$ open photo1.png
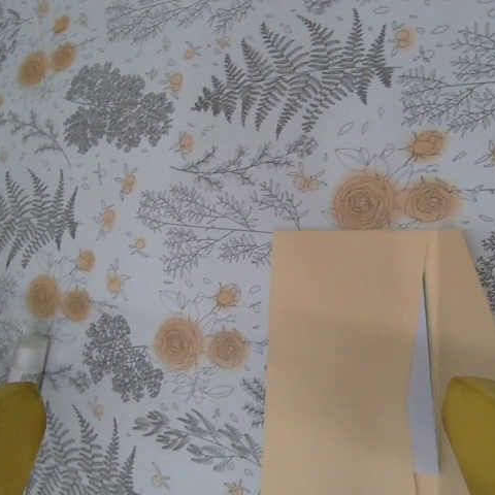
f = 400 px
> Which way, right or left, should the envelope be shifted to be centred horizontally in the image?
left
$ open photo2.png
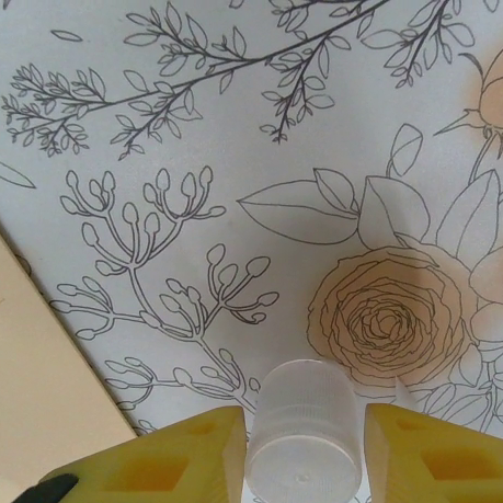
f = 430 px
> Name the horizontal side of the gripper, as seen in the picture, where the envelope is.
left
